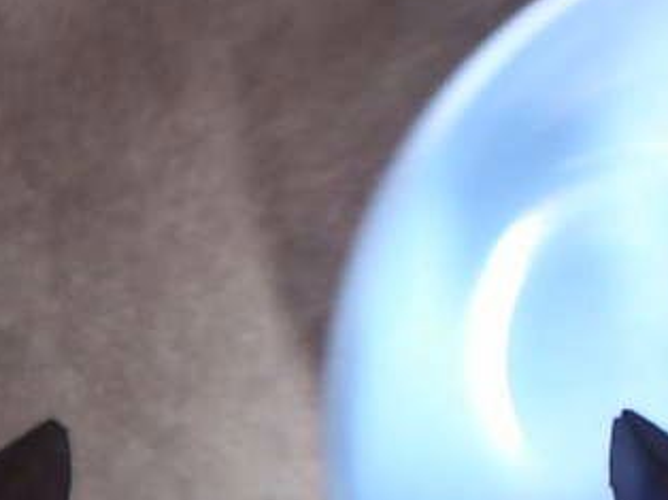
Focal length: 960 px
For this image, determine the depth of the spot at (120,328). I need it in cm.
That's 17.0cm.
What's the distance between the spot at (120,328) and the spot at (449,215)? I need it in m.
0.062m
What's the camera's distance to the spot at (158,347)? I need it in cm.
Looks like 17.1cm.
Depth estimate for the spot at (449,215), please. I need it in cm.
Looks like 15.1cm.
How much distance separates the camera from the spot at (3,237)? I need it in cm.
It's about 16.7cm away.
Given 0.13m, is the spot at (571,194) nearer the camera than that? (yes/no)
No.
